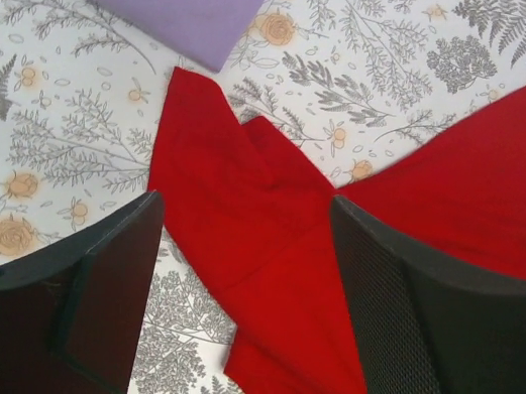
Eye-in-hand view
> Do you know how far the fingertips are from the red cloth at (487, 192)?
approximately 31.9 cm
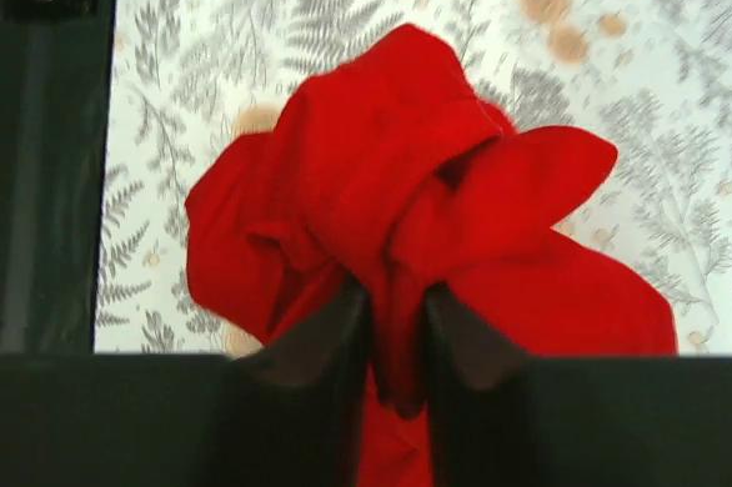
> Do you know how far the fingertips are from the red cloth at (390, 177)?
approximately 3.5 cm
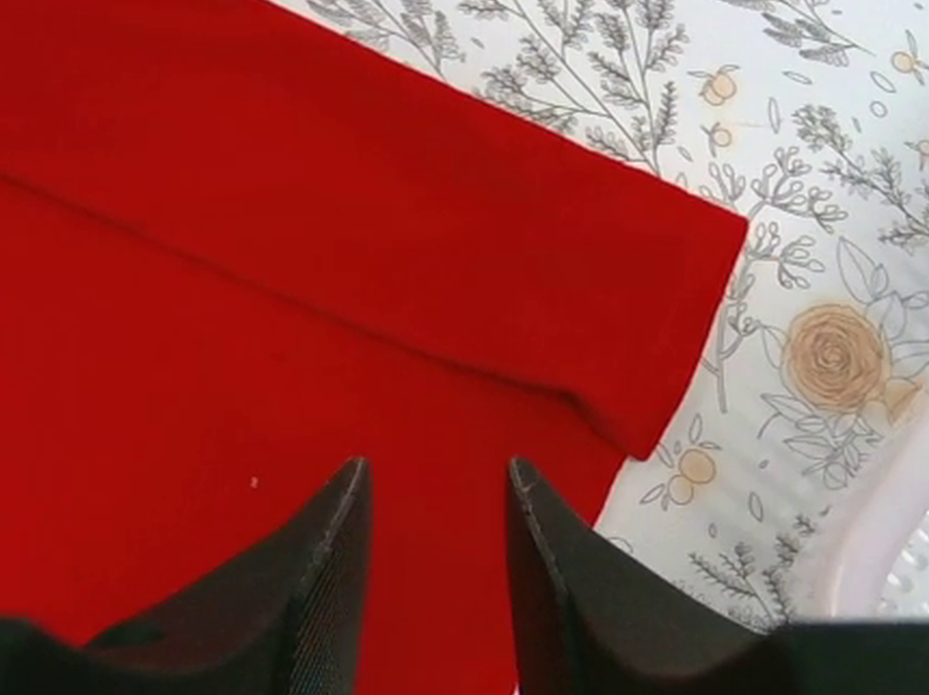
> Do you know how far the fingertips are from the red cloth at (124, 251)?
approximately 17.7 cm
